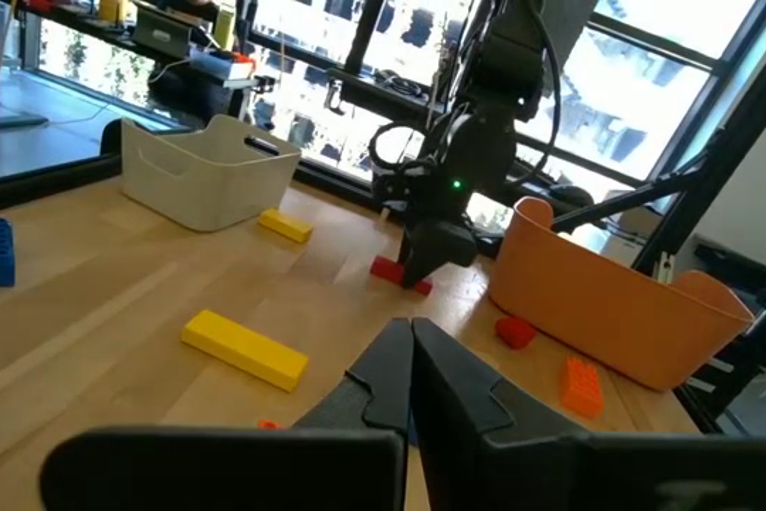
Question: For someone facing the lens head-on, which arm, right or left, could reach the yellow block located at column 214, row 334 without crossing their body?
Answer: right

Question: Suppose a laser rangefinder on the camera measures both. Which reflection returns sooner, the yellow block located at column 214, row 334 or the red block located at column 515, row 331?
Answer: the yellow block

Question: Would a right-to-left scan of this photo reach the red block located at column 515, row 331 before the yellow block located at column 214, row 334?
Answer: yes

